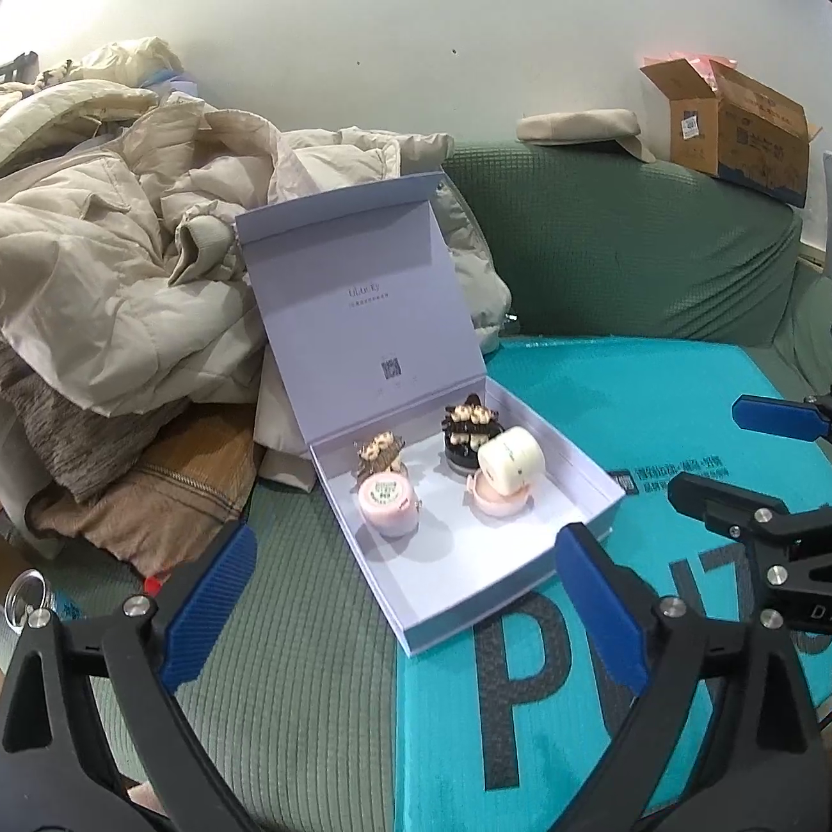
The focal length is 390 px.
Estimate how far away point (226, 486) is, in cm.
37.5
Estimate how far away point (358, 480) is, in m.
0.411
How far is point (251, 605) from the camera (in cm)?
31.9
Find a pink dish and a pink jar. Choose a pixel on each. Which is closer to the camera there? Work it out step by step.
Pink dish: pixel (498, 503), depth: about 35.4 cm
Pink jar: pixel (388, 505), depth: about 32.1 cm
Comparison: 32.1 < 35.4
Closer: pink jar
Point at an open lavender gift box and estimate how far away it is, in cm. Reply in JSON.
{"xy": [502, 588], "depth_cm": 27.1}
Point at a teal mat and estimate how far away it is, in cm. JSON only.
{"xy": [547, 704], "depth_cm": 22.4}
